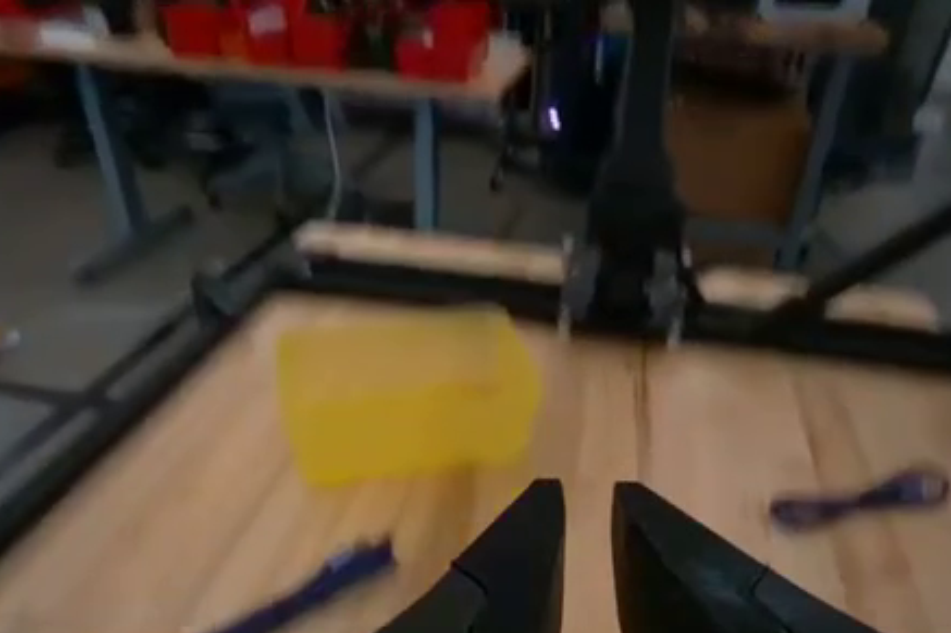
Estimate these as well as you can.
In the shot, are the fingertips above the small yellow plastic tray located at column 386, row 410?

Nope.

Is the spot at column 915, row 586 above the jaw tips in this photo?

Nope.

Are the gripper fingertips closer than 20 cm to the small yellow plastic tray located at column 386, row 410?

Nope.

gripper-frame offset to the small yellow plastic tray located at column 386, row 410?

Left by 11.3 cm, down by 11.8 cm, forward by 35.8 cm.

